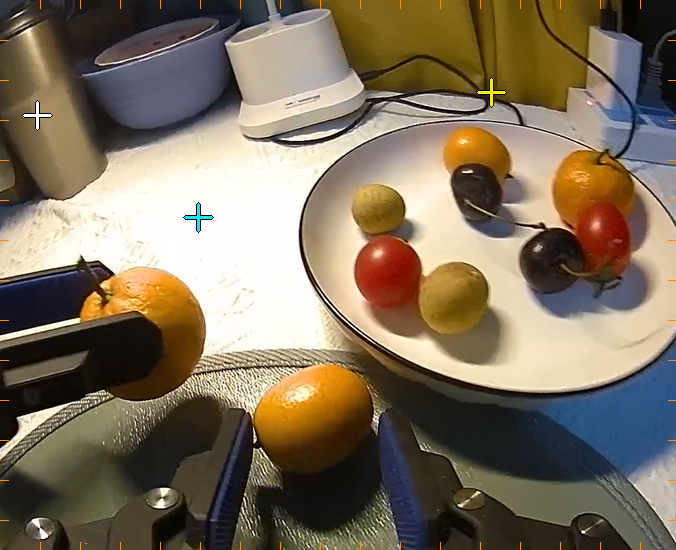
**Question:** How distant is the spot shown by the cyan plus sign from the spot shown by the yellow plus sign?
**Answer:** 10.4 in

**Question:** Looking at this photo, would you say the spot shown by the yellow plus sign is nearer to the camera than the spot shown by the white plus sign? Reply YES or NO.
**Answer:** NO

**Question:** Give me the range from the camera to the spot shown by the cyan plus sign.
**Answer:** 9.6 in

